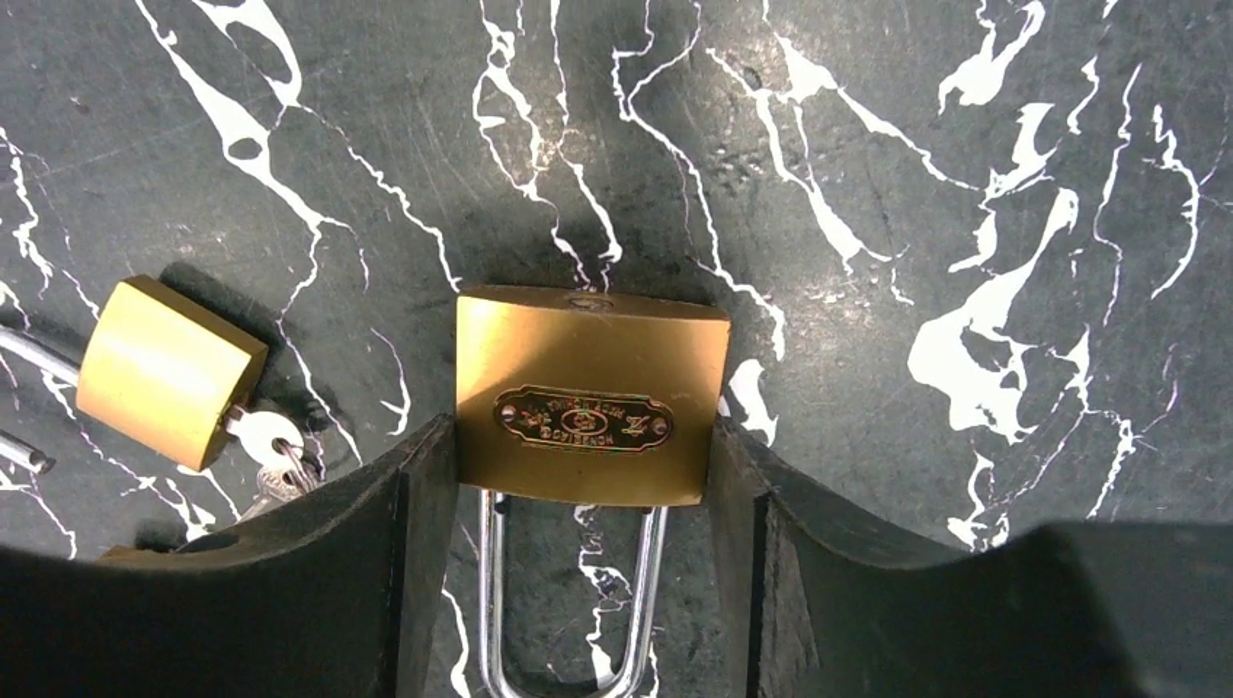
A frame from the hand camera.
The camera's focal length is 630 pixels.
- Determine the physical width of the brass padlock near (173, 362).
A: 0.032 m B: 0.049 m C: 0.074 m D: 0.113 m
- A
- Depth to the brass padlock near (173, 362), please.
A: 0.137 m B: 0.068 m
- A
